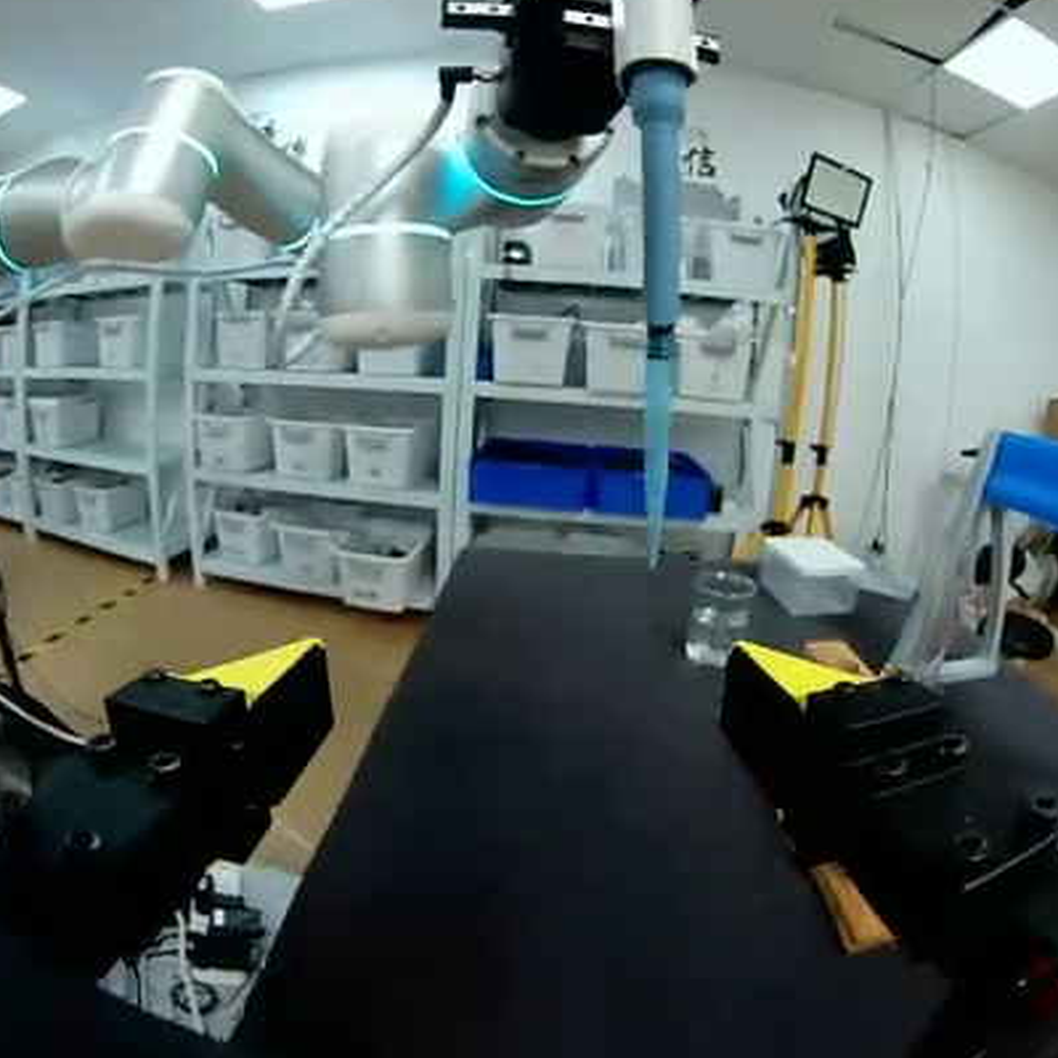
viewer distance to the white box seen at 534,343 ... 1.9 metres
